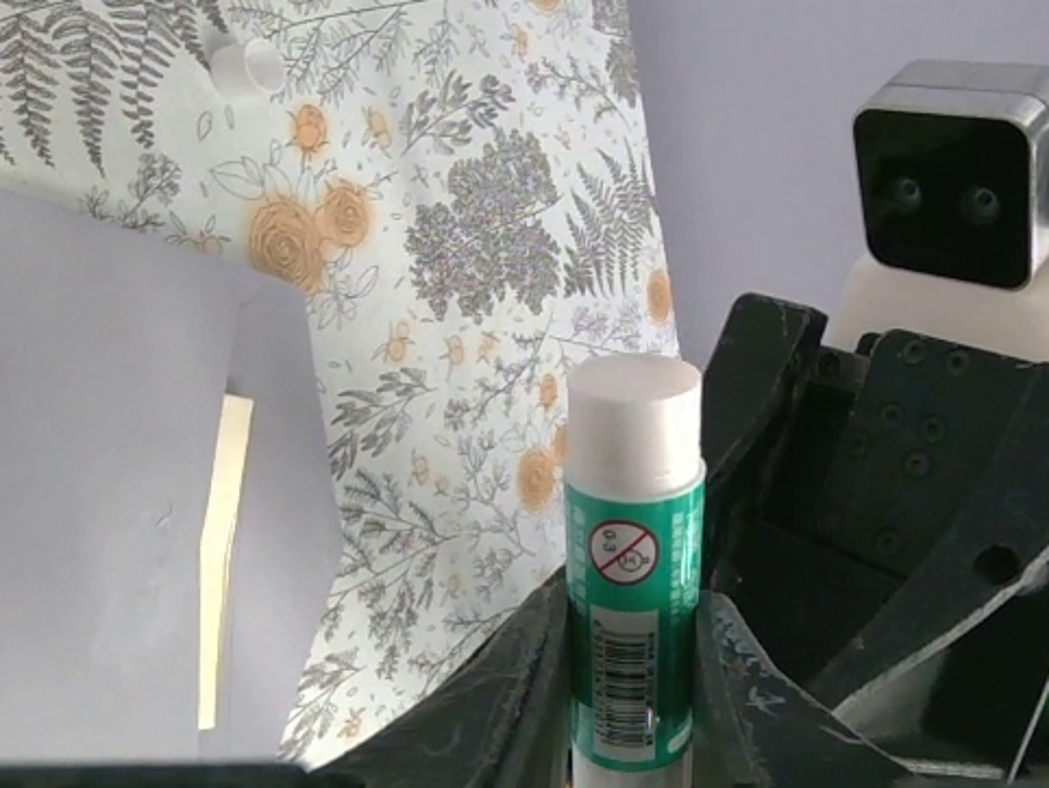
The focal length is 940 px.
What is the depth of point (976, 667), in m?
0.184
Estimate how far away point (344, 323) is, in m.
0.428
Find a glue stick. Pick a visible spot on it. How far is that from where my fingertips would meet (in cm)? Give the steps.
Where the fingertips would meet: at (628, 611), depth ≈ 14.9 cm
Glue stick: at (634, 471), depth ≈ 12.0 cm
Ahead = object depth - fingertip depth = 12.0 - 14.9 = -2.9 cm
Right of the fingertips ≈ 0.1 cm
Down from the fingertips ≈ -2.2 cm
Distance = sqrt(ahead^2 + right^2 + down^2) = sqrt((-2.9)^2 + 0.1^2 + (-2.2)^2) = 3.6 cm
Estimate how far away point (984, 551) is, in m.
0.168
